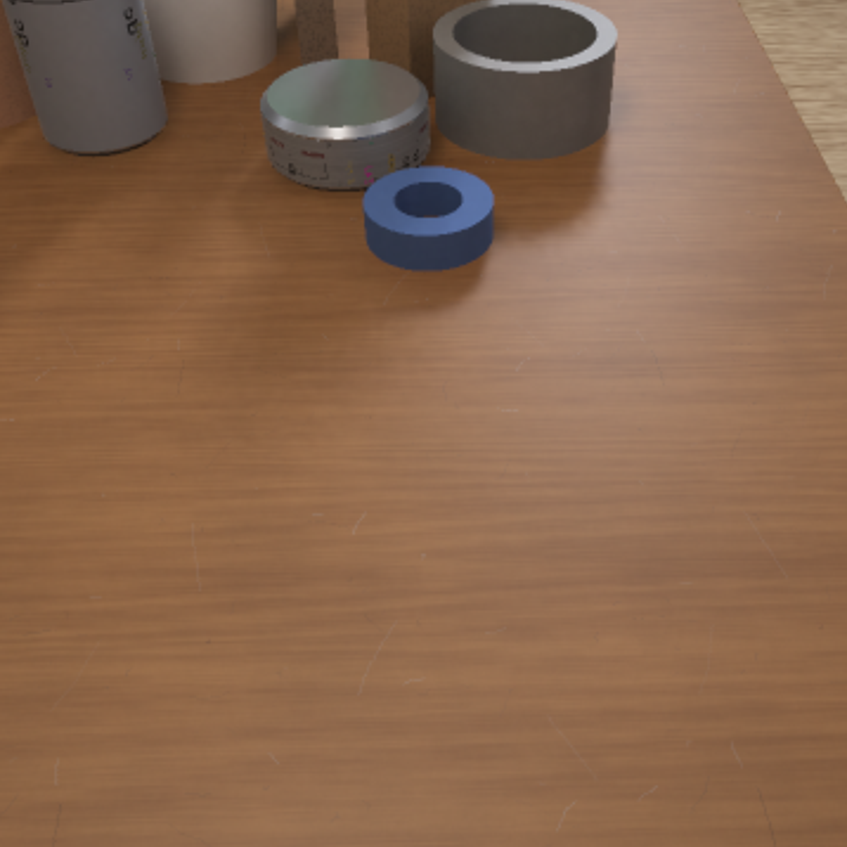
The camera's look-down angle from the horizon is 43 degrees.
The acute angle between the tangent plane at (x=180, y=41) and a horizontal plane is 84 degrees.
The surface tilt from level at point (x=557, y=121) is 90 degrees.
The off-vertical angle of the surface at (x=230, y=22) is 5 degrees.
